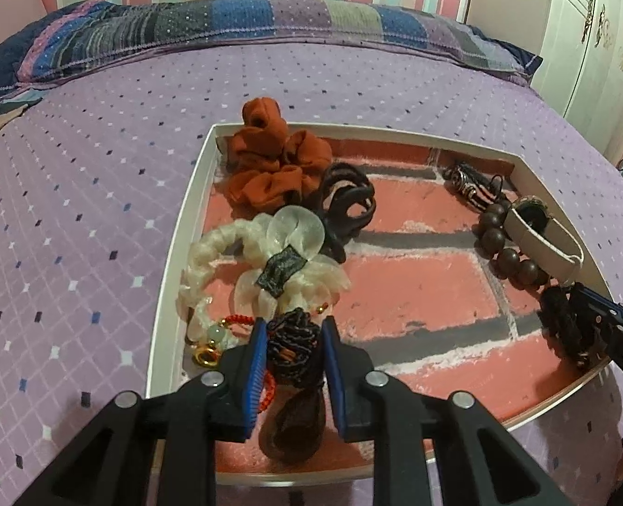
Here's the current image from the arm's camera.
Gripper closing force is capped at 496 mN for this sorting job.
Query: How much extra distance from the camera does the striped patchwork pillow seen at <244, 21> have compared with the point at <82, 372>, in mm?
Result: 446 millimetres
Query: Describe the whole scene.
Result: A tray with a brick-patterned base sits on a purple patterned bedspread, holding hair accessories and bracelets. A black gripper with blue pads reaches in from the bottom, around a dark braided item. Striped, multicoloured fabric lies at the back, with pale cabinet doors at the upper right.
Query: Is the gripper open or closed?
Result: The gripper is open, with a gap between its blue-padded fingers.
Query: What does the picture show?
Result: A robot-style gripper reaches into a tray of scrunchies, hair clips and bracelets on a bed.
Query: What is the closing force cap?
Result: 496 mN
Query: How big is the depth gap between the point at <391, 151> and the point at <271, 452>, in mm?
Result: 141 millimetres
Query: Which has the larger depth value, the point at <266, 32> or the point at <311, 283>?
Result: the point at <266, 32>
